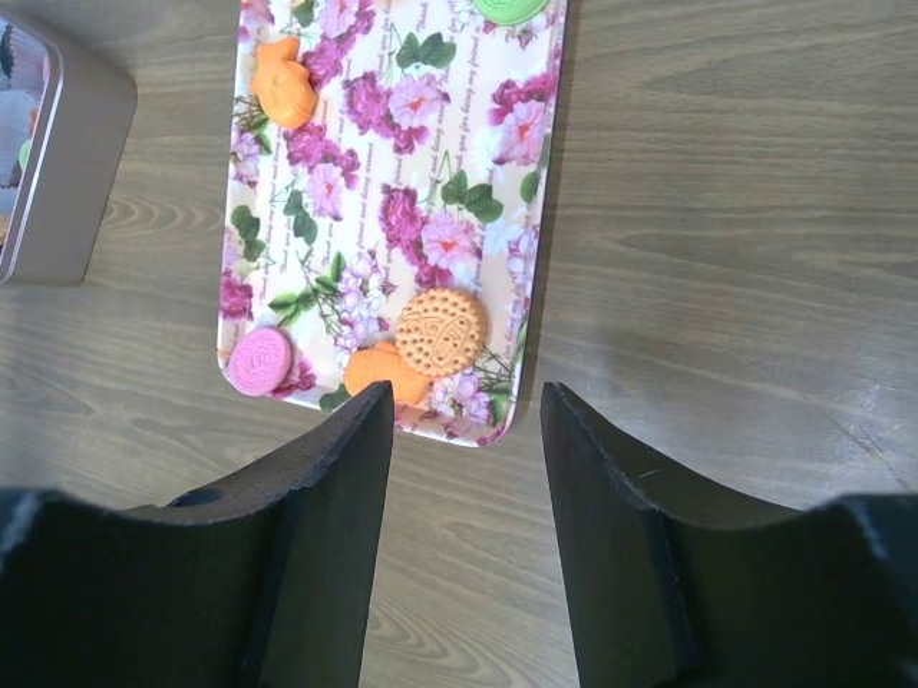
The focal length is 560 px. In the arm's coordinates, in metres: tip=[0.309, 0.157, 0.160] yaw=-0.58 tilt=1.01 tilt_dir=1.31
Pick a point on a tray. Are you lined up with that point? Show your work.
Tray: pixel (406, 192)
Where the gripper would land if lowered straight down: (594, 393)
Error right in the image ≈ -0.099 m
Error up in the image ≈ 0.111 m
Image right, in the arm's axes = (cos(yaw), sin(yaw)) = (cos(-0.58), sin(-0.58)) = (0.836, -0.548)
Image up, in the arm's axes = (-sin(yaw), cos(yaw)) = (0.548, 0.836)
Move = error right · image right + error up · image up = -0.099 · (0.836, -0.548) + 0.111 · (0.548, 0.836) = (-0.022, 0.147) m
New position = tip + move = (0.309, 0.157) + (-0.022, 0.147) = (0.287, 0.304) m
Length of the move = √((-0.022)² + 0.147²) = 0.149 m
Lined up (within 0.02 m)? 0.149 ≥ 0.02, so no
